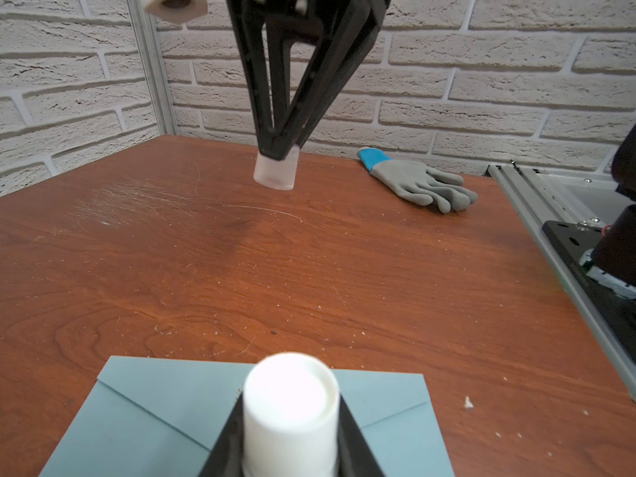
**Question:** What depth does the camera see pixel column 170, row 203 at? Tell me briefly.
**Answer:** Depth: 0.364 meters.

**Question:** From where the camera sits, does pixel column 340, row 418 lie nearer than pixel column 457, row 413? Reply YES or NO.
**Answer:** YES

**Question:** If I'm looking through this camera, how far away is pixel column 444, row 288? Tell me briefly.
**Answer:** Approximately 0.272 meters.

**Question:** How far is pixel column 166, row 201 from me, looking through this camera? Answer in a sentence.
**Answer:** That's 0.368 meters.

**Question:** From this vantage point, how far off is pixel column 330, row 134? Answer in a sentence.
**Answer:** It's 0.597 meters away.

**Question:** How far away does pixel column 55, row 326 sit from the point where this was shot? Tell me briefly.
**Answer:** Close to 0.195 meters.

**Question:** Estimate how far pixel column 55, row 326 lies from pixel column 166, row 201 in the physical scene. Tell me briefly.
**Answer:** Just about 0.209 meters.

